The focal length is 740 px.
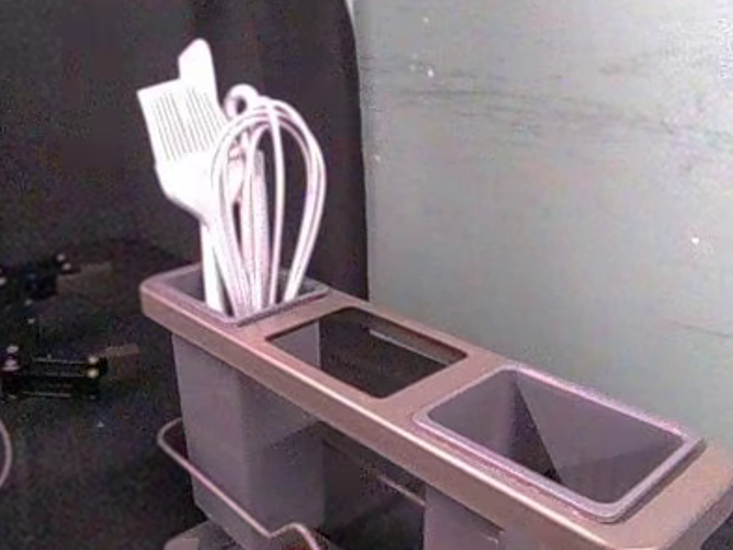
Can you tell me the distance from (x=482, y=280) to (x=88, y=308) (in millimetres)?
483

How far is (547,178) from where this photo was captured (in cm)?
83.8

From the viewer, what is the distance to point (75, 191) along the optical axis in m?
0.851

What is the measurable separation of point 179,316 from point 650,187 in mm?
597

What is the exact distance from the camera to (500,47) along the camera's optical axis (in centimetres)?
82.9

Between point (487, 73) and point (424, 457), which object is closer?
point (424, 457)

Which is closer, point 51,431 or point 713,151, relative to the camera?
point 51,431

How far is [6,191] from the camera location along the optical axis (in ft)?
2.635

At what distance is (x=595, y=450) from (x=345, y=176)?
78.6 cm

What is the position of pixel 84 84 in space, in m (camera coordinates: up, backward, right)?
(0.218, -0.815, -0.322)

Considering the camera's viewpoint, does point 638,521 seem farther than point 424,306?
No

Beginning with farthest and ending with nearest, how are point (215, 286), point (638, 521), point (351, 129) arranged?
point (351, 129) > point (215, 286) > point (638, 521)

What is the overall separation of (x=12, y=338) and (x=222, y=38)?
598 mm

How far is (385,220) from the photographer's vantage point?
3.373 feet

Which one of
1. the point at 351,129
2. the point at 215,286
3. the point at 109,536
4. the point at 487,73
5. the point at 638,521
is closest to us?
the point at 638,521

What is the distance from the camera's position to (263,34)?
906 mm

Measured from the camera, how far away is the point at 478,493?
0.649 ft

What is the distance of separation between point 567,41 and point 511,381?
0.616 m

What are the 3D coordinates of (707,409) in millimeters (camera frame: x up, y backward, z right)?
(-140, -793, 353)

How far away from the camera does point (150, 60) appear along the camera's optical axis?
84.9 cm

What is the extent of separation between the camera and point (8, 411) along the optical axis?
527 millimetres

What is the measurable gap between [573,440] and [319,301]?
11.7 cm

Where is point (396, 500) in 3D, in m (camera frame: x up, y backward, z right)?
(-0.131, -0.428, 0.017)
